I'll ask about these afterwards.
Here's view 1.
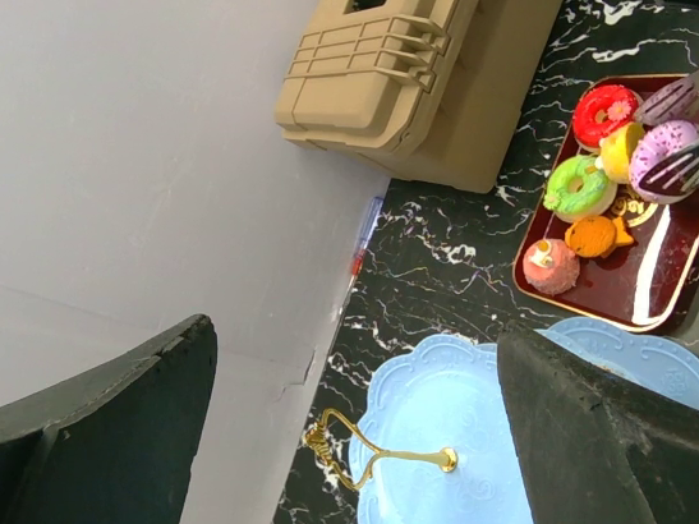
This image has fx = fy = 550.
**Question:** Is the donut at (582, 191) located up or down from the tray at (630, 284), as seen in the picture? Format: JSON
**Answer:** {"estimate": "up"}

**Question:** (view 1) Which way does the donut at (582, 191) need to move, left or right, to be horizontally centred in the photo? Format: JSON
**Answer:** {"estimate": "left"}

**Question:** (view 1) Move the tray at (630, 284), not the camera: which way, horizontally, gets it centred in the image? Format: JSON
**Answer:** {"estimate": "left"}

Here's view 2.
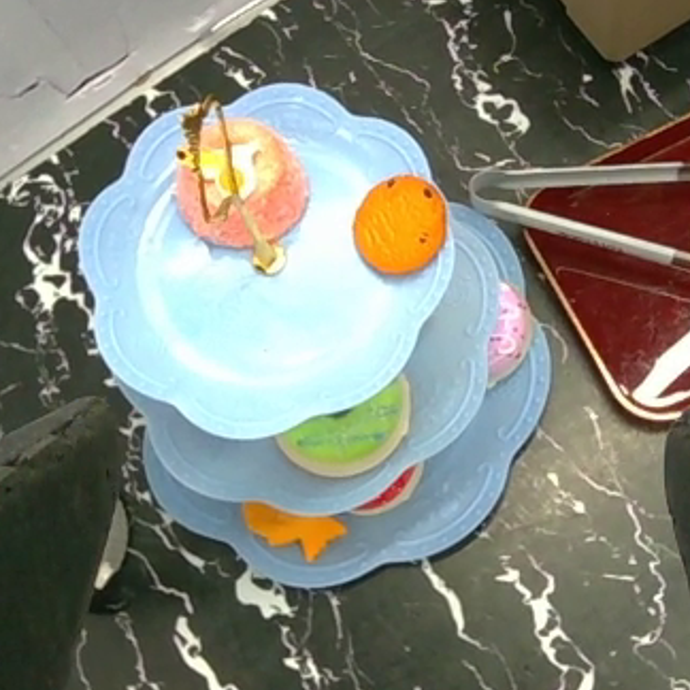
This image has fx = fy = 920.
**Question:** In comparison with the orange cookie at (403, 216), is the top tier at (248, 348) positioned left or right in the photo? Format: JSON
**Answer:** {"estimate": "left"}

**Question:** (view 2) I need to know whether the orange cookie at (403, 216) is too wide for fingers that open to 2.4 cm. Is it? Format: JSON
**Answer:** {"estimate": true}

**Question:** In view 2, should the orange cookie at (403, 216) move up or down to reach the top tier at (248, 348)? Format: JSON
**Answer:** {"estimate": "down"}

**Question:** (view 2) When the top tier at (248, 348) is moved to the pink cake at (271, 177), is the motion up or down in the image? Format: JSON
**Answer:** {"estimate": "up"}

